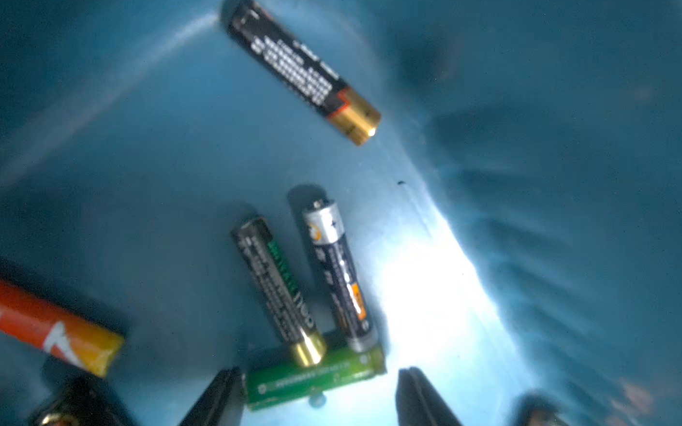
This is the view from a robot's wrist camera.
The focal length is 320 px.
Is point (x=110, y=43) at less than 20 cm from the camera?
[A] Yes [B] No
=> A
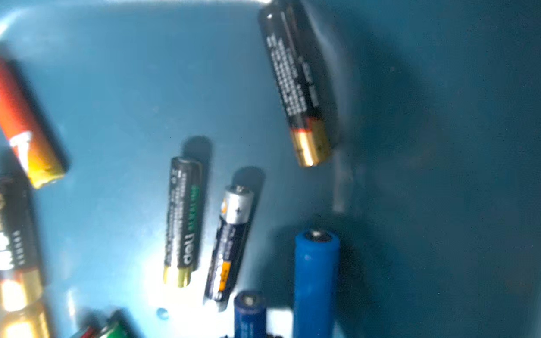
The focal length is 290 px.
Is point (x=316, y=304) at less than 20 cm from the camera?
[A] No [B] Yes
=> B
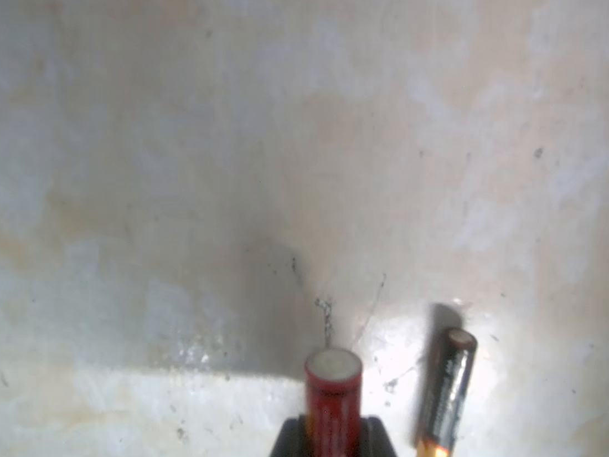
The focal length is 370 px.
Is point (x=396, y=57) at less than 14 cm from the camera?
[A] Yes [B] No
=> A
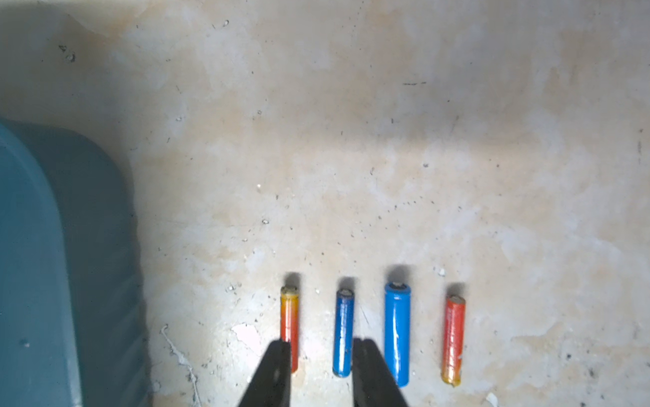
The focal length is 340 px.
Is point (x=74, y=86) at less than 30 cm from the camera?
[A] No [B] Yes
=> B
